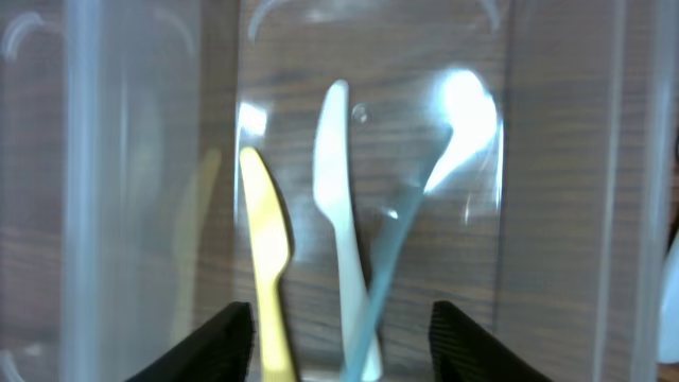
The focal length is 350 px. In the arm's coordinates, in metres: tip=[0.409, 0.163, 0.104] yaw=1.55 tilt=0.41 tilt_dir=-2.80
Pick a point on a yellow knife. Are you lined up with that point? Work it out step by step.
Yellow knife: pixel (270, 243)
Where the gripper would land: (365, 240)
Error right in the image ≈ -0.058 m
Error up in the image ≈ -0.003 m
Image right, in the arm's axes = (cos(yaw), sin(yaw)) = (cos(1.55), sin(1.55)) = (0.021, 1.000)
Image up, in the arm's axes = (-sin(yaw), cos(yaw)) = (-1.000, 0.021)
Move = error right × image right + error up × image up = -0.058 × (0.021, 1.000) + (-0.003) × (-1.000, 0.021) = (0.002, -0.058) m
Target = tip + move = (0.409, 0.163) + (0.002, -0.058) = (0.411, 0.105) m
Length of the move = √(0.002² + (-0.058)²) = 0.058 m
Lined up (within 0.02 m)? 0.058 ≥ 0.02, so no
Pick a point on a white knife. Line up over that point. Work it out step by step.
White knife: pixel (331, 160)
Where the gripper would land: (365, 240)
Error right in the image ≈ -0.020 m
Error up in the image ≈ 0.048 m
Image right, in the arm's axes = (cos(yaw), sin(yaw)) = (cos(1.55), sin(1.55)) = (0.021, 1.000)
Image up, in the arm's axes = (-sin(yaw), cos(yaw)) = (-1.000, 0.021)
Move = error right × image right + error up × image up = -0.020 × (0.021, 1.000) + 0.048 × (-1.000, 0.021) = (-0.048, -0.019) m
Target = tip + move = (0.409, 0.163) + (-0.048, -0.019) = (0.361, 0.144) m
Length of the move = √((-0.048)² + (-0.019)²) = 0.052 m
Lined up before moving (within 0.02 m)? 0.052 ≥ 0.02, so no
